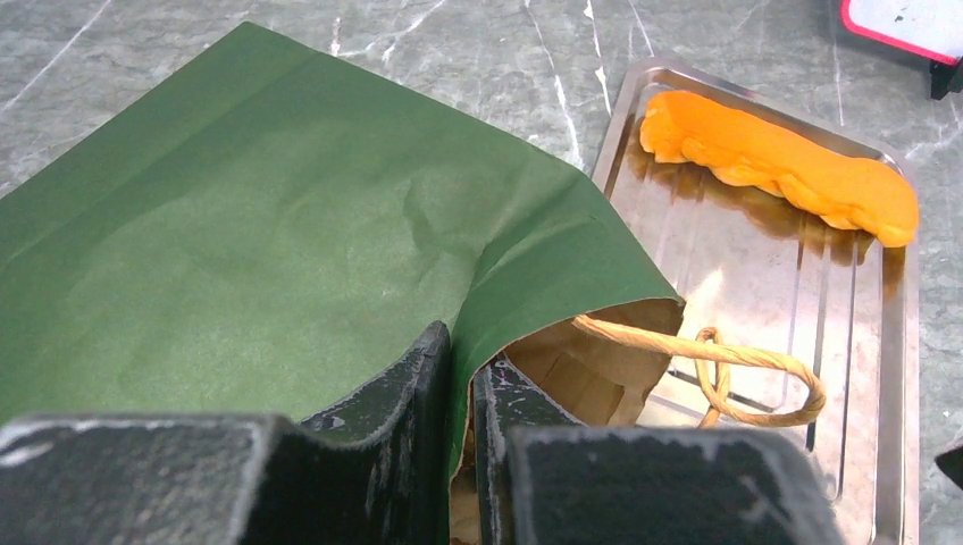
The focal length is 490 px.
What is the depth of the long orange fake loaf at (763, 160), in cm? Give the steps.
Physical size ≈ 21.7 cm
Edge pixels: (645, 116), (917, 217)
Apparent size = sqrt((917 - 645)^2 + (217 - 116)^2) = 290 px
Distance = focal length * physical size / apparent size = 490 * 21.7 / 290 = 36.7 cm
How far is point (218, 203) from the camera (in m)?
0.267
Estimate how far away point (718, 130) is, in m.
0.364
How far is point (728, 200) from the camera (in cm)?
38.4
